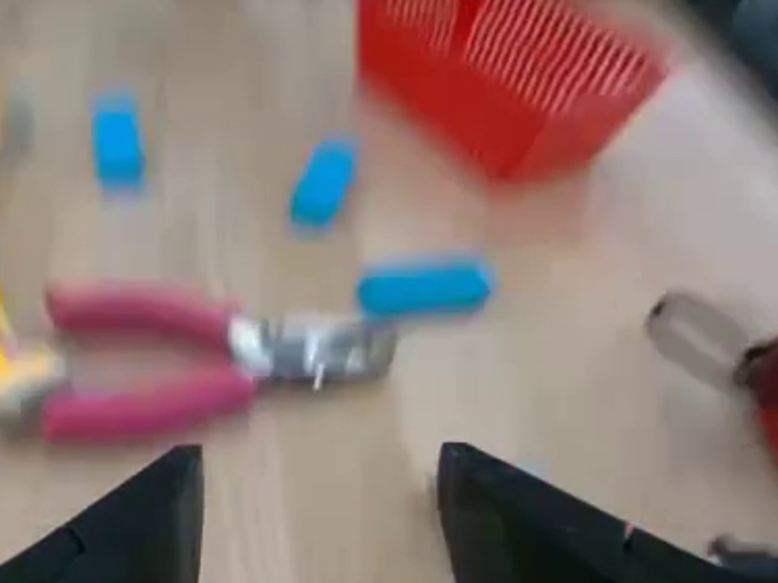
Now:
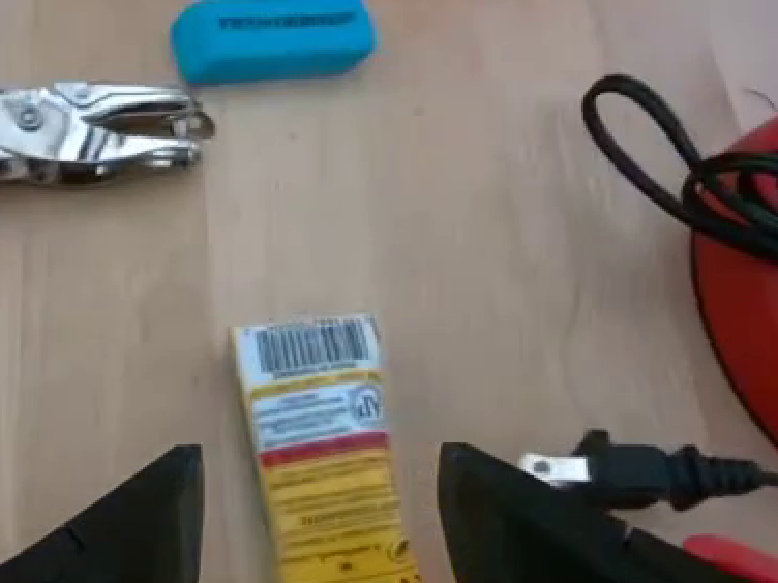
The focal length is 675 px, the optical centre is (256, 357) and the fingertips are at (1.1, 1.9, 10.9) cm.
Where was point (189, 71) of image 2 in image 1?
[371, 312]
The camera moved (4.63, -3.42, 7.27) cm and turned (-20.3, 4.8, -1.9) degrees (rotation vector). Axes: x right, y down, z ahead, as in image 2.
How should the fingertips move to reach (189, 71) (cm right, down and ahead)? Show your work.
Same point in image 1: (371, 312)
Lens distortion: small
Corrected for the turn = (371, 312) rotated by (20.3, -4.8, 1.9) degrees = (326, 60)
Disparity in x = 326 − 189 = 137 px
Pixels from centre = 326 − 256 = 70 px
Depth = (focal length × move right − pixels from centre × move ahead) / disparity = (675 × 4.63 − 70 × 7.27) / 137 = (3125.25 − 508.9) / 137 = 2616.35 / 137 = 19.1 cm
Right of the camera = (x − centre x) × depth / focal length = (189 − 256) × 19.1 / 675 = -1.9 cm
Down from the camera = (y − centre y) × depth / focal length = (71 − 357) × 19.1 / 675 = -8.1 cm
From the fingertips = (right, down, depth) − fingertips = (-1.9, -8.1, 19.1) − (1.1, 1.9, 10.9) = (-3.0, -10.0, 8.2) cm
Between the fingers? no
